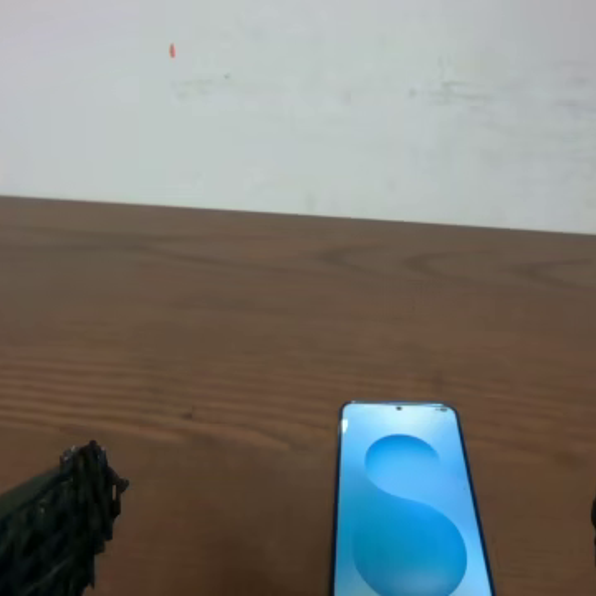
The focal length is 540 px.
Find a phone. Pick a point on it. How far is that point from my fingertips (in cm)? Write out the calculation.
Where the fingertips would meet: pixel (350, 489), depth: about 9.5 cm
Phone: pixel (408, 537), depth: about 26.5 cm
Forward = object depth - fingertip depth = 26.5 - 9.5 = 17.0 cm
Right of the fingertips: about 2.7 cm
Down from the fingertips: about 8.4 cm
Distance = sqrt(forward^2 + right^2 + down^2) = sqrt(17.0^2 + 2.7^2 + 8.4^2) = 19.2 cm
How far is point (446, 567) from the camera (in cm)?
25.2
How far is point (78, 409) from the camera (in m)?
0.34
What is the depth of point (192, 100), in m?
0.55
